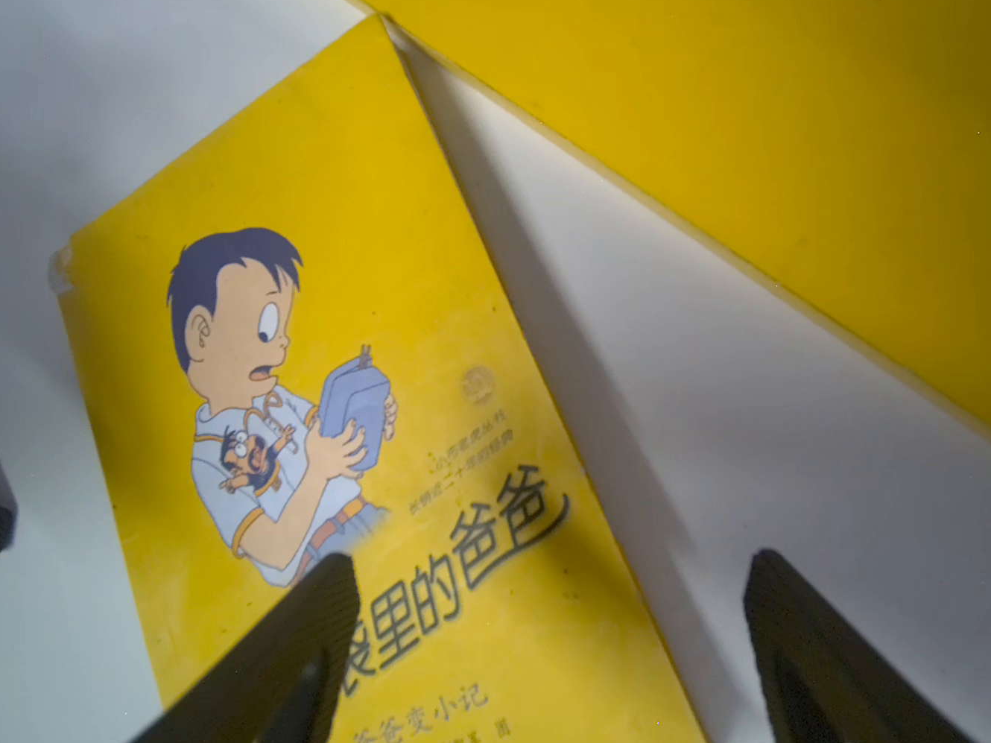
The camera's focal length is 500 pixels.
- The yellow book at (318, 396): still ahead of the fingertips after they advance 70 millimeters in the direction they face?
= No
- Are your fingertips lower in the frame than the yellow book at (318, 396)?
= Yes
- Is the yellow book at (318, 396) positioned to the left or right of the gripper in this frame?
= left
